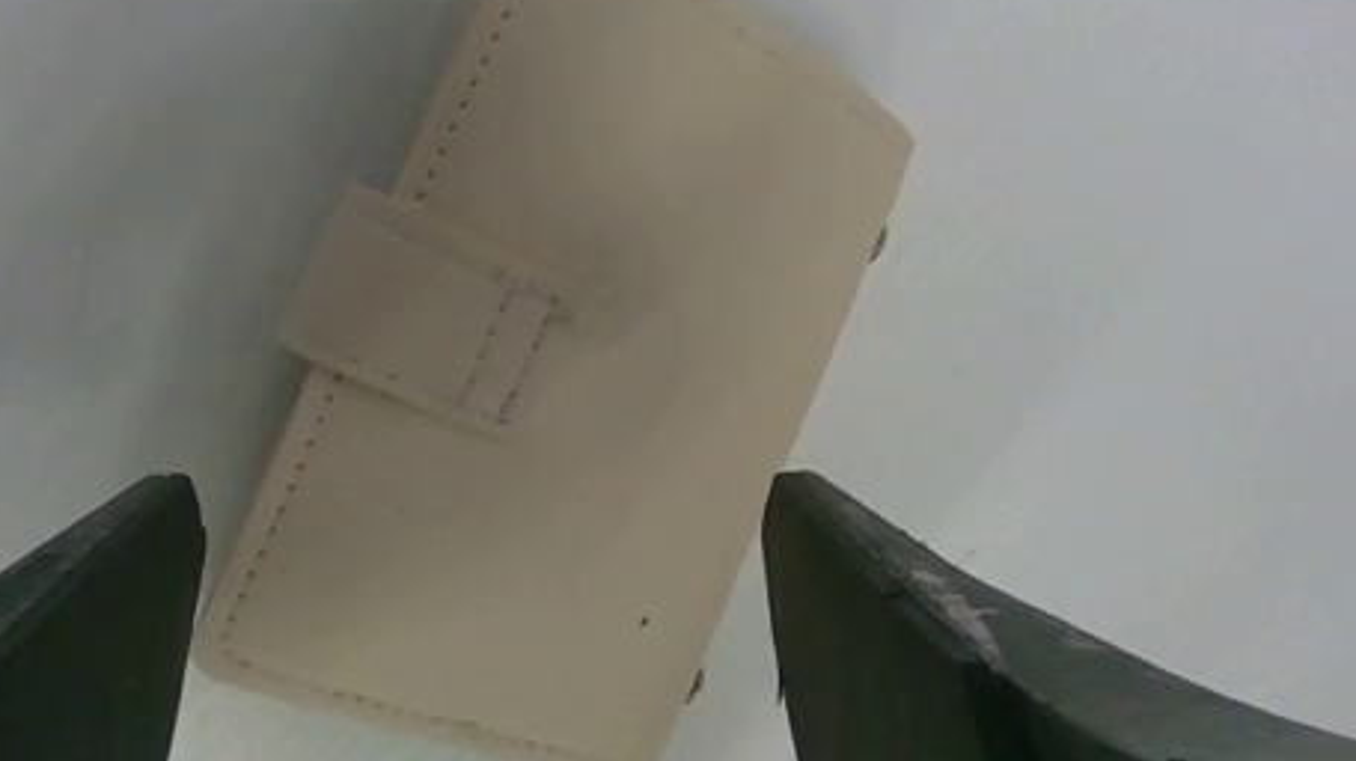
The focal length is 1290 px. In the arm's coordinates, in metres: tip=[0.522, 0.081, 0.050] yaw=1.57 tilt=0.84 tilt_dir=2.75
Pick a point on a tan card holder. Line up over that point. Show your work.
Tan card holder: at (575, 304)
Spot straight below the gripper: (436, 475)
Gap right in the image ≈ 0.019 m
Gap up in the image ≈ 0.021 m
Image right, in the arm's axes = (cos(yaw), sin(yaw)) = (cos(1.57), sin(1.57)) = (0.001, 1.000)
Image up, in the arm's axes = (-sin(yaw), cos(yaw)) = (-1.000, 0.001)
Move = gap right * image right + gap up * image up = 0.019 * (0.001, 1.000) + 0.021 * (-1.000, 0.001) = (-0.021, 0.019) m
Target = tip + move = (0.522, 0.081) + (-0.021, 0.019) = (0.501, 0.100) m
Length of the move = sqrt((-0.021)^2 + 0.019^2) = 0.028 m
Lined up before the move (within 0.02 m)? 0.028 >= 0.02, so no
